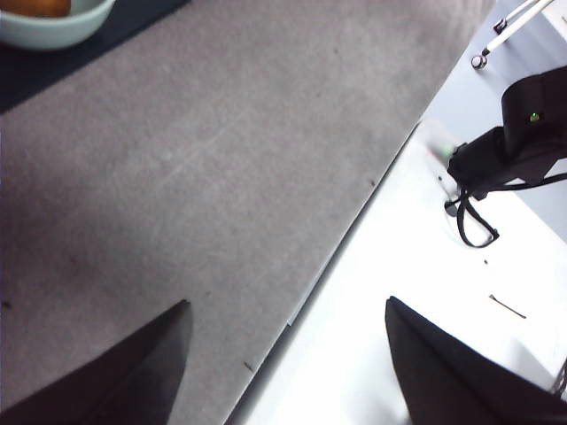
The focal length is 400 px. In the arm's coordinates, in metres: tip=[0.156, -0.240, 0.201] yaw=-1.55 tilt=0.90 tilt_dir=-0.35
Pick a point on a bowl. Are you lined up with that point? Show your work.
Bowl: at (53, 27)
Going straight down, the gripper lands at: (181, 367)
Gap right in the picture ≈ -0.115 m
Gap up in the picture ≈ 0.192 m
Picture right, in the arm's axes = (cos(yaw), sin(yaw)) = (cos(-1.55), sin(-1.55)) = (0.021, -1.000)
Picture up, in the arm's axes = (-sin(yaw), cos(yaw)) = (1.000, 0.021)
Move = gap right × picture right + gap up × picture up = -0.115 × (0.021, -1.000) + 0.192 × (1.000, 0.021) = (0.190, 0.119) m
Target = tip + move = (0.156, -0.240) + (0.190, 0.119) = (0.346, -0.121) m
Length of the move = √(0.190² + 0.119²) = 0.224 m
Lined up (within 0.02 m)? 0.224 ≥ 0.02, so no
